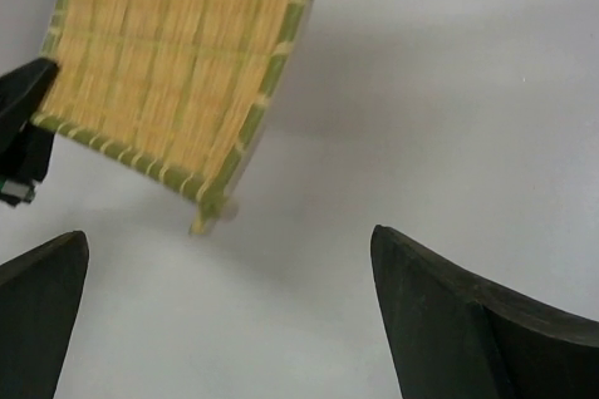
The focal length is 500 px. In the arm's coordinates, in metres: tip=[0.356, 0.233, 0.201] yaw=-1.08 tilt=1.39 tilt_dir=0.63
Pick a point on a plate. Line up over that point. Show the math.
Plate: at (181, 11)
Going straight down, the gripper lands at: (442, 322)
Offset right in the image ≈ -0.039 m
Offset up in the image ≈ 0.126 m
Image right, in the arm's axes = (cos(yaw), sin(yaw)) = (cos(-1.08), sin(-1.08)) = (0.471, -0.882)
Image up, in the arm's axes = (-sin(yaw), cos(yaw)) = (0.882, 0.471)
Move = offset right × image right + offset up × image up = -0.039 × (0.471, -0.882) + 0.126 × (0.882, 0.471) = (0.093, 0.094) m
Goal = tip + move = (0.356, 0.233) + (0.093, 0.094) = (0.449, 0.327) m
Distance to move = √(0.093² + 0.094²) = 0.132 m
Lined up before the move (within 0.02 m)? 0.132 ≥ 0.02, so no
